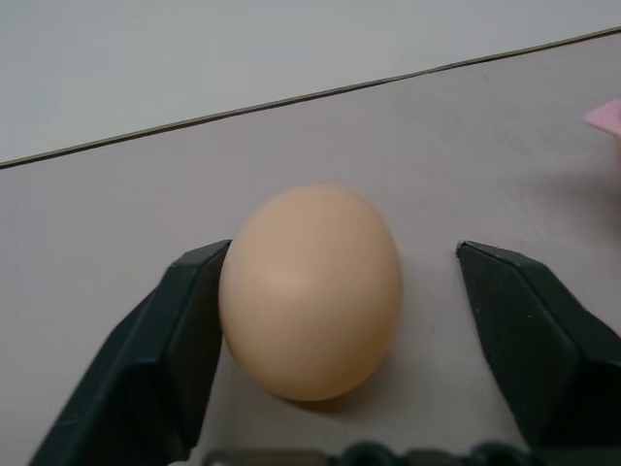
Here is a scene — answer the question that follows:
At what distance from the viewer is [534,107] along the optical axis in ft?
0.45

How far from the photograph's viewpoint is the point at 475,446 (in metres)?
0.07

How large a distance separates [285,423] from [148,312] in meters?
0.04

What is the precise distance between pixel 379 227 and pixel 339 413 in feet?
0.13

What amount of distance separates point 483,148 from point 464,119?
0.02m

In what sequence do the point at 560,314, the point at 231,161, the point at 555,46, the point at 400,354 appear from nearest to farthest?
the point at 560,314
the point at 400,354
the point at 231,161
the point at 555,46

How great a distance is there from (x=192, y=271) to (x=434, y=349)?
0.06m

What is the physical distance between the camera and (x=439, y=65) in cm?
16.1

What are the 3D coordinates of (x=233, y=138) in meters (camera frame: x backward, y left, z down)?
(-0.145, 0.029, -0.037)

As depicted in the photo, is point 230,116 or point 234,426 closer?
point 234,426

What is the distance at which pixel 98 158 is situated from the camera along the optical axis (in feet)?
0.48

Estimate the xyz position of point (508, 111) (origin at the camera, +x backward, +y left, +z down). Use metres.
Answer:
(-0.137, -0.071, -0.045)

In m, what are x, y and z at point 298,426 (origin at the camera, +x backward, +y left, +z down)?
(-0.078, 0.003, 0.040)

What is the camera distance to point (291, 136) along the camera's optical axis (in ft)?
0.46

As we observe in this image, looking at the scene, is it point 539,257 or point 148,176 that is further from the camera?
point 148,176

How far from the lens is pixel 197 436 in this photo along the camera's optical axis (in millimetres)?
72

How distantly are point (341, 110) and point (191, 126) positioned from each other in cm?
6.0

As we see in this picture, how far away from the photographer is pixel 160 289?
2.86 inches

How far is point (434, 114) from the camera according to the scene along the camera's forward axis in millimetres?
141

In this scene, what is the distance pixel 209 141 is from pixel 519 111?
0.12 metres

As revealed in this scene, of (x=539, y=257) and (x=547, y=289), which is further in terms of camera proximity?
(x=539, y=257)

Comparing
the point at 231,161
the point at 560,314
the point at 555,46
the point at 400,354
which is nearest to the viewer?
the point at 560,314

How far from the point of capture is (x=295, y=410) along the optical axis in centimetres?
8.0
